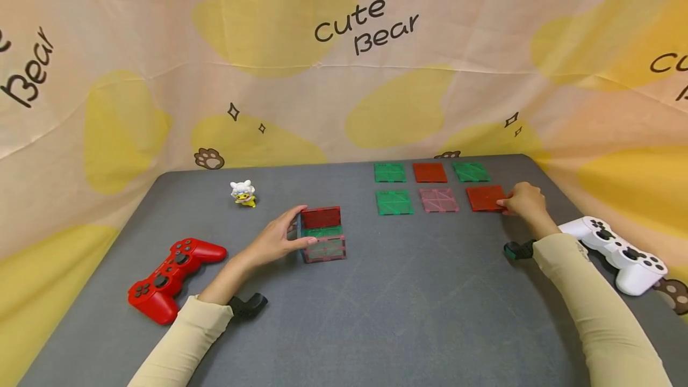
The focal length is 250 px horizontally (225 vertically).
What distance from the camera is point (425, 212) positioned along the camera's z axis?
0.57m

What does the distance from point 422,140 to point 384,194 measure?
190 mm

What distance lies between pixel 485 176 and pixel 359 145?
32.9cm

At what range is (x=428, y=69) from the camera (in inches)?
20.28

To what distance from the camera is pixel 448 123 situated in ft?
2.01

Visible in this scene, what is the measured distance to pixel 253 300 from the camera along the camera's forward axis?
407 millimetres

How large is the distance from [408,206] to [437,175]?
0.14 meters

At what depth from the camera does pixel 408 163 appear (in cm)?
68.8

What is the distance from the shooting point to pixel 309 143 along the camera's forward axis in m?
0.65

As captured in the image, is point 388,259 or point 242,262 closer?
point 242,262

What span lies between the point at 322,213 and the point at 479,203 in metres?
0.36

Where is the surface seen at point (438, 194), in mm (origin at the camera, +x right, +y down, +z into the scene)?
(217, 4, 605)

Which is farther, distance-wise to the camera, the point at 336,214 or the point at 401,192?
the point at 401,192

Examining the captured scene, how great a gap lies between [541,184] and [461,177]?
0.19 metres

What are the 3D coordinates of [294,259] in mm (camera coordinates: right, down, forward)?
(-103, 142, 492)

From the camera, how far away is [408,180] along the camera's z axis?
644mm

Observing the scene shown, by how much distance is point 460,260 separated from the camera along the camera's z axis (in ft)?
1.60

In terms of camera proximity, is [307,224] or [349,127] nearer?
[307,224]

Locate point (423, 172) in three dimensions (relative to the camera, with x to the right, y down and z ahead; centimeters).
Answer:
(19.8, -6.0, 66.2)

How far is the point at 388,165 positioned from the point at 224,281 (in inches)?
19.12

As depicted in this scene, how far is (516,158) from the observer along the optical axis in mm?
694

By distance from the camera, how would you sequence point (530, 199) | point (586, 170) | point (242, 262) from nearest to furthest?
point (242, 262), point (530, 199), point (586, 170)

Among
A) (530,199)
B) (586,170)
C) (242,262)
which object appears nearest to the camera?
(242,262)
